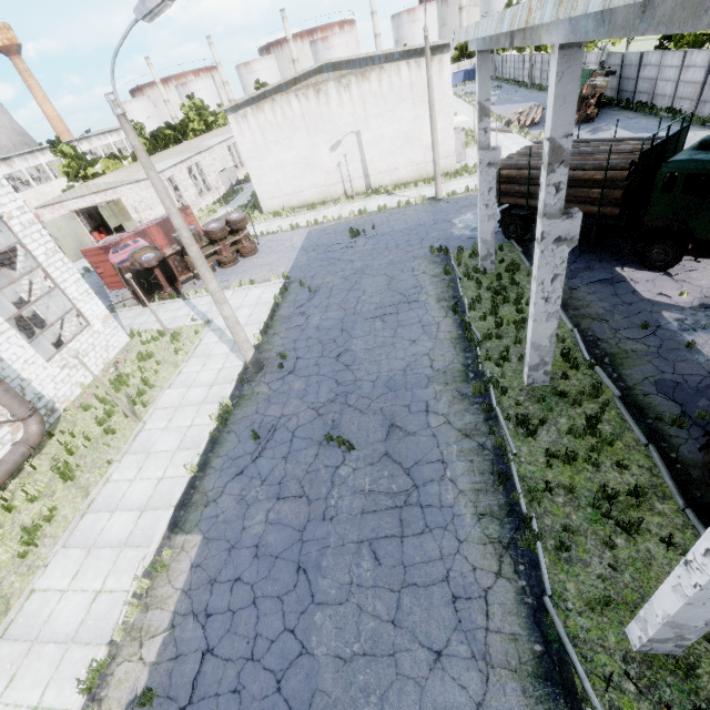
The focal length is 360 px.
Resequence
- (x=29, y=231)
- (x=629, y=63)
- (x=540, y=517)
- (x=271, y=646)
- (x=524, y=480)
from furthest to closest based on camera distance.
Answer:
(x=629, y=63)
(x=29, y=231)
(x=524, y=480)
(x=540, y=517)
(x=271, y=646)

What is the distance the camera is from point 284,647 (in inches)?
268

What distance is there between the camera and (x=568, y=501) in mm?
7637

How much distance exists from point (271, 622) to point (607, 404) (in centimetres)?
937

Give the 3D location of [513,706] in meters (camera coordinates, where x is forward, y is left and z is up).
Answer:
(5.54, -2.46, -5.47)

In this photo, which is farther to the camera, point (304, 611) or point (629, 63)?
point (629, 63)

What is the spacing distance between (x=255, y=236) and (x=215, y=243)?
2976 millimetres

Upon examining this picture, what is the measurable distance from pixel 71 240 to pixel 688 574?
148 feet

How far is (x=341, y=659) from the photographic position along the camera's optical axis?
6.48 meters

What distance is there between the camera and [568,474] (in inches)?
318

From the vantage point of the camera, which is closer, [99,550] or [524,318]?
[99,550]

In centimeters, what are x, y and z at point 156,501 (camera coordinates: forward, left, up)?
(1016, 567, -421)

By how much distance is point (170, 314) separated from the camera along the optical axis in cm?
1994

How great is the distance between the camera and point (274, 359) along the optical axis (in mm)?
14172

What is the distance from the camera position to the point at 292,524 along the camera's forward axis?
870cm

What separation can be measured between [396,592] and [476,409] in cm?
508

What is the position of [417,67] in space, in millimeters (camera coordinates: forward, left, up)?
(24062, -4249, 19513)

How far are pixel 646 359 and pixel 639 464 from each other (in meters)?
3.66

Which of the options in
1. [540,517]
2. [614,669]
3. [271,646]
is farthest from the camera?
[540,517]

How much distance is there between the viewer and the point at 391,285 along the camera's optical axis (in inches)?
656

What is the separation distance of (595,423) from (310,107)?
27858mm

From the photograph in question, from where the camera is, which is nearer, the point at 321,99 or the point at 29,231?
the point at 29,231

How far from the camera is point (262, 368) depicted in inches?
544
